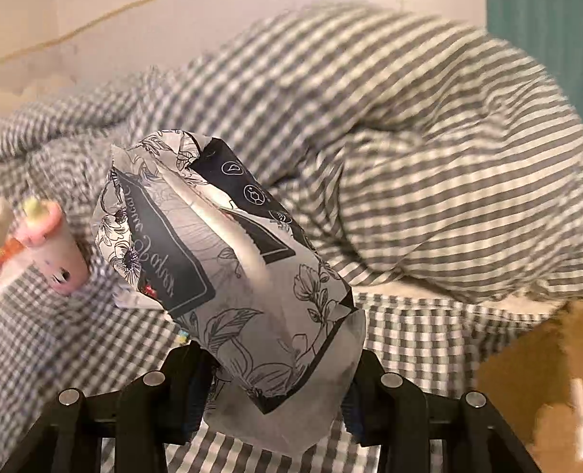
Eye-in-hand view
| greater camera distance (the spot at (242, 194), the spot at (382, 418)) | spot at (242, 194) |
| camera depth of the spot at (214, 261) (cm) | 7.8 |
| depth to the spot at (405, 13) (cm) | 25.3 |
| farthest of the spot at (184, 403) and the spot at (63, 166) | spot at (63, 166) |
| real distance the spot at (184, 403) to the spot at (382, 418) (cm) | 5.3 |
| the spot at (136, 29) depth from viewpoint (cm) | 98.2 |
